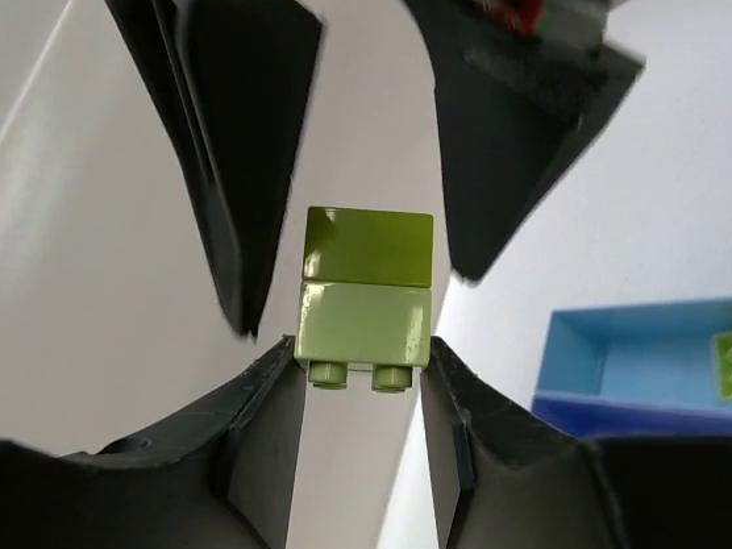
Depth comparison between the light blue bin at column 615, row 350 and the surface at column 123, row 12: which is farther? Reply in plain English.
For the light blue bin at column 615, row 350 versus the surface at column 123, row 12, the deeper object is the light blue bin at column 615, row 350.
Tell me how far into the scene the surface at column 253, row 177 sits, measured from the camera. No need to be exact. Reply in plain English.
The photo places the surface at column 253, row 177 at a depth of 11 centimetres.
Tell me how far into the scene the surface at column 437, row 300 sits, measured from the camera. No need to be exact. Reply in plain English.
From the viewpoint of this photo, the surface at column 437, row 300 is 71 centimetres away.
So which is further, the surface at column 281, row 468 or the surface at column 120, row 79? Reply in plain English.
Measured from the camera, the farther of the surface at column 281, row 468 and the surface at column 120, row 79 is the surface at column 120, row 79.
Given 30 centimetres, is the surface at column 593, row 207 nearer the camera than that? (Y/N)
N
